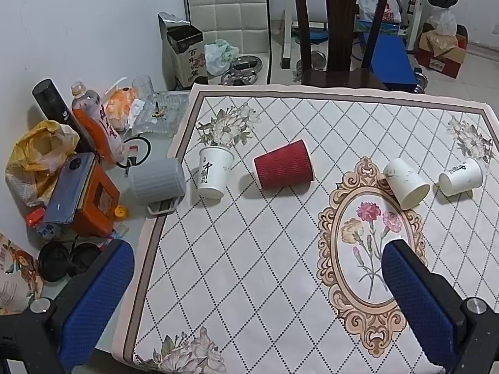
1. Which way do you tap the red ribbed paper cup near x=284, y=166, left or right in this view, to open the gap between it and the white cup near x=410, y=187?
left
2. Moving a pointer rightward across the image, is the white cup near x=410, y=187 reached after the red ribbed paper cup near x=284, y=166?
yes
